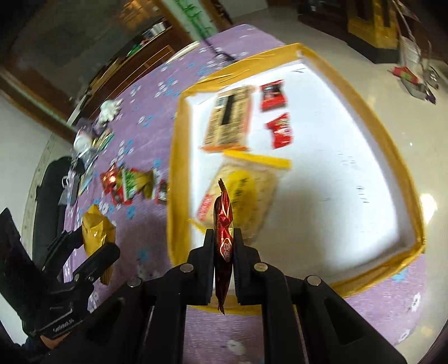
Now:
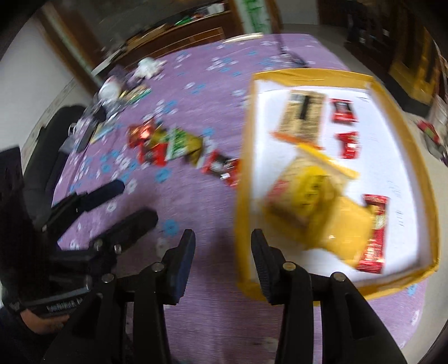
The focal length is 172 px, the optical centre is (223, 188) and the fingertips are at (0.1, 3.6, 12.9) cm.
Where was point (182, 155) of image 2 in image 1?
[136, 193]
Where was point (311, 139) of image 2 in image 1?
[235, 142]
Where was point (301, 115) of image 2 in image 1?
[224, 120]
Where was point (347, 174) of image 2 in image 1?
[277, 166]
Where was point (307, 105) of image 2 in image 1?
[231, 105]
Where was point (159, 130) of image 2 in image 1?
[120, 173]
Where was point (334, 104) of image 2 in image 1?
[262, 91]
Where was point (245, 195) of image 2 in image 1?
[175, 219]
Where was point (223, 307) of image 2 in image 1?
[190, 315]
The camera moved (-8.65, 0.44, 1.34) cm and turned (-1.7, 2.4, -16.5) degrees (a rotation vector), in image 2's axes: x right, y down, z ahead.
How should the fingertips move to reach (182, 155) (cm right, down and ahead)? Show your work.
In image 1: (136, 193)
Lens distortion: too large to triangulate
Estimated depth: about 26.0 cm
Right of the camera: about -6.4 cm
Down from the camera: about -5.1 cm
Offset = (right, down, depth) - fingertips = (-6.4, -5.1, 26.0) - (0.1, 3.6, 12.9) = (-6.5, -8.7, 13.1) cm
Between the fingers? no
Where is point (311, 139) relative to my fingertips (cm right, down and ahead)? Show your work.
In image 1: (235, 142)
Lens distortion: too large to triangulate
Estimated depth: about 18.3 cm
Right of the camera: about 10.6 cm
Down from the camera: about -5.9 cm
Offset = (right, down, depth) - fingertips = (10.6, -5.9, 18.3) - (0.1, 3.6, 12.9) = (10.5, -9.5, 5.4) cm
Between the fingers? no
